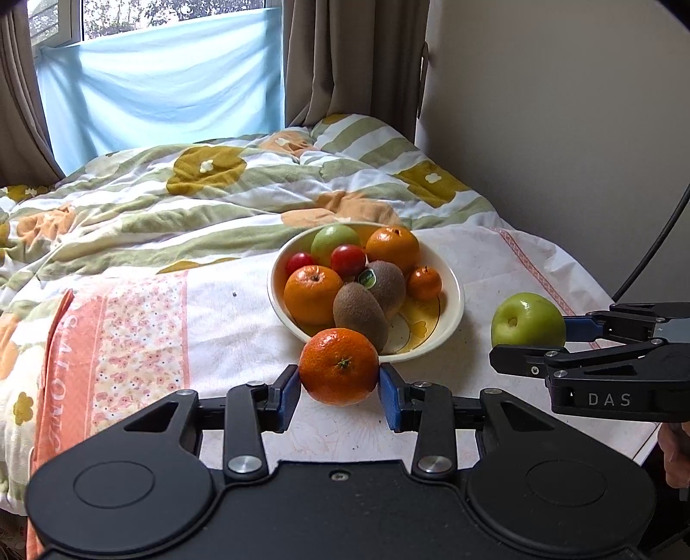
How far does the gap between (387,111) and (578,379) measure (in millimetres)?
1505

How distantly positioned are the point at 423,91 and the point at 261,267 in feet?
4.401

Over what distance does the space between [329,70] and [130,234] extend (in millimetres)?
927

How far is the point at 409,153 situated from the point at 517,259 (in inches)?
29.71

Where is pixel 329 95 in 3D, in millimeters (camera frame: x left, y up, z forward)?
(40, 803, 1083)

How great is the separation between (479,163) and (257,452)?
1.285m

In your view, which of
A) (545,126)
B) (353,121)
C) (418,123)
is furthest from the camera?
(418,123)

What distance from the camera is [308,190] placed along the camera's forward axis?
828 mm

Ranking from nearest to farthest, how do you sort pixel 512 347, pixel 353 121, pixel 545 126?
pixel 512 347
pixel 545 126
pixel 353 121

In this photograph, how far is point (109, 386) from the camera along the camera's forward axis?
0.248 meters

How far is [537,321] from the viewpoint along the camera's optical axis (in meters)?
0.174

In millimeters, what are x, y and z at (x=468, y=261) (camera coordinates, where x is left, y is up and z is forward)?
(-176, 52, 415)

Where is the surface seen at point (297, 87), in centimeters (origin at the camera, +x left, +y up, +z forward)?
(17.5, 87.1, 110.8)

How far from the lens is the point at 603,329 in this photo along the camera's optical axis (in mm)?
172

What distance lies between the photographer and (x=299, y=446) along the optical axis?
23.6 cm

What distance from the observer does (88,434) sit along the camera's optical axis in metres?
0.209

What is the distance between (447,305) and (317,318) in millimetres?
139

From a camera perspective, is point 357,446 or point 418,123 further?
point 418,123

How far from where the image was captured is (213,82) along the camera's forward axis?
1126 millimetres

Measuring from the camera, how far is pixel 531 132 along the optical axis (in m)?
0.804

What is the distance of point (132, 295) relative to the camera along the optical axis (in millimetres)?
329

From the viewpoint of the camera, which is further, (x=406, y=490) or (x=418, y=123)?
(x=418, y=123)
